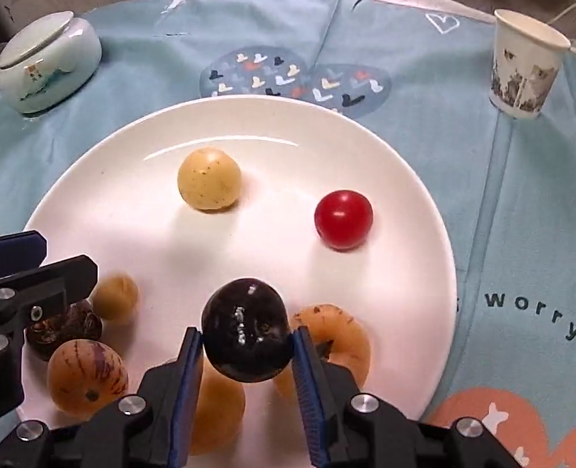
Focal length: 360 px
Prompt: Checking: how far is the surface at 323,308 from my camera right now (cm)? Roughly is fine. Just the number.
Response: 15

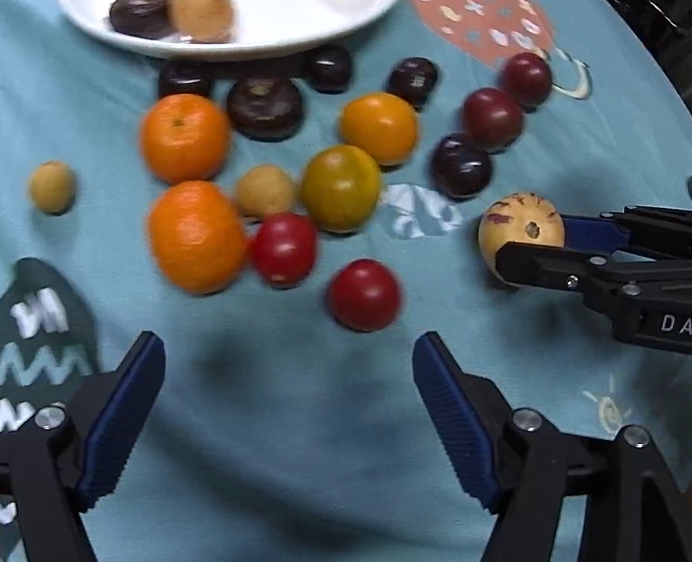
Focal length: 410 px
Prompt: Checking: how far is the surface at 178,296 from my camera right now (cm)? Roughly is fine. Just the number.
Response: 17

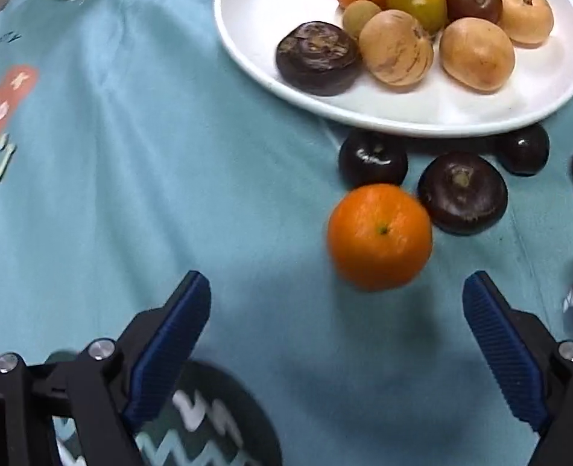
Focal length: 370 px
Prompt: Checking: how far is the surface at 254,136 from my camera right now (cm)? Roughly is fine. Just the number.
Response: 20

